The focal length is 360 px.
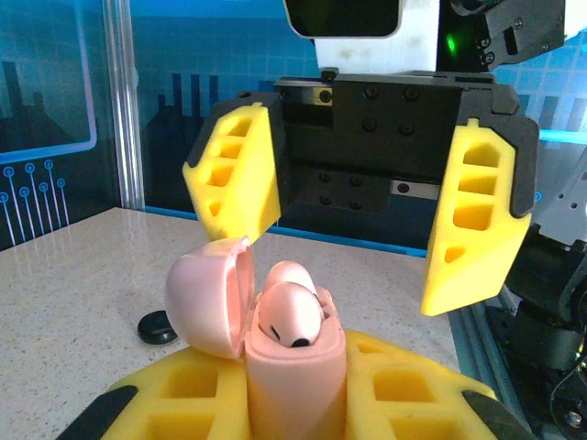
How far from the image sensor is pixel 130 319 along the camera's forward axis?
43.7cm

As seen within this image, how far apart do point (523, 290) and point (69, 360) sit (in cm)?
47.5

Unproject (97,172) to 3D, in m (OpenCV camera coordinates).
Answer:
(-0.422, -0.101, 0.764)

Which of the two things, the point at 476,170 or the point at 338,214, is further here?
the point at 338,214

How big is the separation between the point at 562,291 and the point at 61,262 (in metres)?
0.659

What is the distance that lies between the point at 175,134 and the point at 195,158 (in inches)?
28.11

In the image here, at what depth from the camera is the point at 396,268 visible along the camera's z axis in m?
0.616

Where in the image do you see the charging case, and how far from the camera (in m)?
[293,380], 0.062 m

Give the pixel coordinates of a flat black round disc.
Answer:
[158,327]

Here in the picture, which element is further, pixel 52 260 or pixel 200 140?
pixel 52 260

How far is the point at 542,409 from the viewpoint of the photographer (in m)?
0.337

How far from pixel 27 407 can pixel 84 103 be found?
1.941 ft

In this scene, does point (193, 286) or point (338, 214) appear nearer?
point (193, 286)

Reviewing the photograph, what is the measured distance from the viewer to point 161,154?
820mm

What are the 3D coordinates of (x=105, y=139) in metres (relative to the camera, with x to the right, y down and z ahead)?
(-0.410, -0.173, 0.771)

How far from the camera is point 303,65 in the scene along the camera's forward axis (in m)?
0.679

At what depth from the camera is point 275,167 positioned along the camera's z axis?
0.162 meters

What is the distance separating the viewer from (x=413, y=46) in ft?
0.475

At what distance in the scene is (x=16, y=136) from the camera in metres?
0.589
